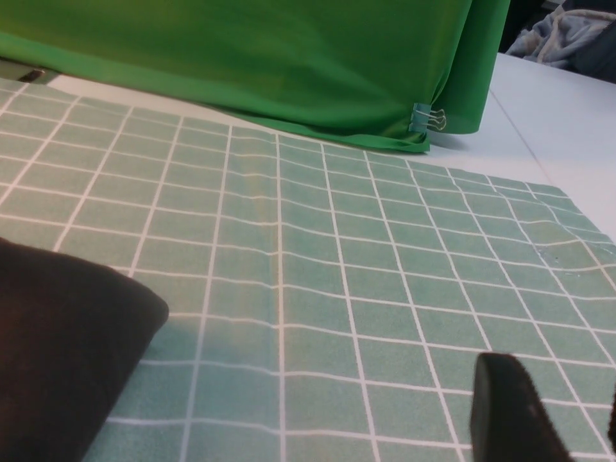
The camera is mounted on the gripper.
So which is further, point (568, 205) or point (90, 251)?
a) point (568, 205)
b) point (90, 251)
Answer:
a
Tell me the distance from the viewpoint to point (276, 120).
a) 35.9 cm
b) 66.1 cm
c) 121.9 cm
Answer:
b
Checking: how far is point (548, 147) from point (259, 67)?
a) 43.7 cm
b) 85.5 cm
c) 328.3 cm
d) 167.6 cm
Answer:
a
Report the depth value at point (548, 147).
a) 81.6 cm
b) 172.3 cm
Answer:
a
What distance separates point (188, 326) from the camera?
a) 33.1 cm
b) 69.8 cm
Answer:
a
From the camera, how far is point (145, 33)?
a) 109.5 cm
b) 62.9 cm
Answer:
b
What's the z-distance of point (259, 67) from the camera?
a) 32.9 cm
b) 64.8 cm
c) 46.2 cm
d) 23.4 cm
Answer:
b
